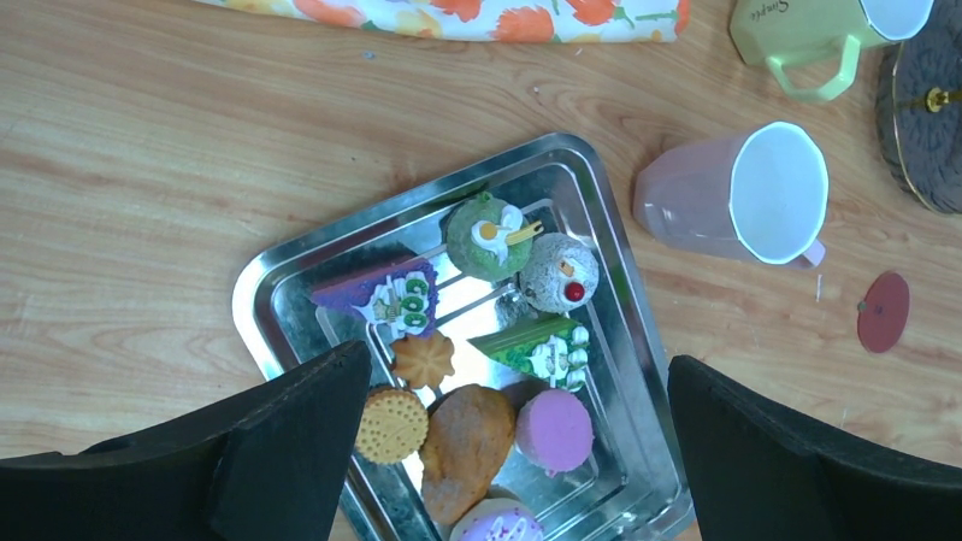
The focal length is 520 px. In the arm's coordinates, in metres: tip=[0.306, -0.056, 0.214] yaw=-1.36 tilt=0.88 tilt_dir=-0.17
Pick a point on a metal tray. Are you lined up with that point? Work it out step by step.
Metal tray: at (611, 506)
Going straight down, the gripper lands at: (405, 305)
Offset right in the image ~ 0.177 m
Offset up in the image ~ -0.174 m
Image right, in the arm's axes = (cos(yaw), sin(yaw)) = (cos(-1.36), sin(-1.36)) = (0.209, -0.978)
Image up, in the arm's axes = (-sin(yaw), cos(yaw)) = (0.978, 0.209)
Move = offset right * image right + offset up * image up = 0.177 * (0.209, -0.978) + (-0.174) * (0.978, 0.209) = (-0.133, -0.209) m
New position = tip + move = (0.306, -0.056) + (-0.133, -0.209) = (0.173, -0.265) m
Distance to move = sqrt((-0.133)**2 + (-0.209)**2) = 0.248 m
Lined up (within 0.02 m)? 0.248 >= 0.02, so no
